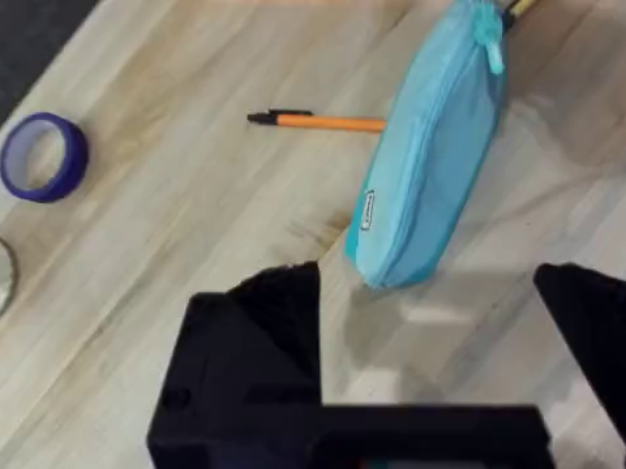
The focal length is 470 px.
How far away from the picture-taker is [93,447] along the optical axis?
1.515 ft

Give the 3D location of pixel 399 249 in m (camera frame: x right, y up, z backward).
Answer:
(0.062, -0.011, -0.335)

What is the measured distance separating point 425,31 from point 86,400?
1.583ft

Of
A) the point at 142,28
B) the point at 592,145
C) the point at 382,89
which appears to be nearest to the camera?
the point at 592,145

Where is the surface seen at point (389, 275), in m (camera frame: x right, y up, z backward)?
(0.058, -0.031, -0.356)

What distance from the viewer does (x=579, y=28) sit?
0.40m

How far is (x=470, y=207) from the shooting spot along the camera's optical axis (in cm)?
40.1

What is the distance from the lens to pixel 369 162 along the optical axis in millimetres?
432

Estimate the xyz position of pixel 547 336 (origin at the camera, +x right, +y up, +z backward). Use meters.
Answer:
(0.183, -0.080, -0.368)

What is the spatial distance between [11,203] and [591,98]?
0.60 meters

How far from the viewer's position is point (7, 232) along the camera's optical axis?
0.54 m

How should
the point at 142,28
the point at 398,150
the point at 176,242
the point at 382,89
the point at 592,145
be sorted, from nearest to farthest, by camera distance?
the point at 398,150 → the point at 592,145 → the point at 382,89 → the point at 176,242 → the point at 142,28

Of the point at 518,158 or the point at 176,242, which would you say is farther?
the point at 176,242

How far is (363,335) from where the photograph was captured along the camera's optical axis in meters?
0.41

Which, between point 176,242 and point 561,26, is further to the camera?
point 176,242

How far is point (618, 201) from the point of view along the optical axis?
37.0 centimetres

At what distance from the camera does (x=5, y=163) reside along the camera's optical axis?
1.727 feet

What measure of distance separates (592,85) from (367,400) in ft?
1.06

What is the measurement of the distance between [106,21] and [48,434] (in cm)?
45.3

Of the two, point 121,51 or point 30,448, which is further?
point 121,51

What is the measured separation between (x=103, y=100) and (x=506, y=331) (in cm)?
47.4

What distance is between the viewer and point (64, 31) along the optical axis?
67.27 inches

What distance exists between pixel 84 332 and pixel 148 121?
0.751 ft
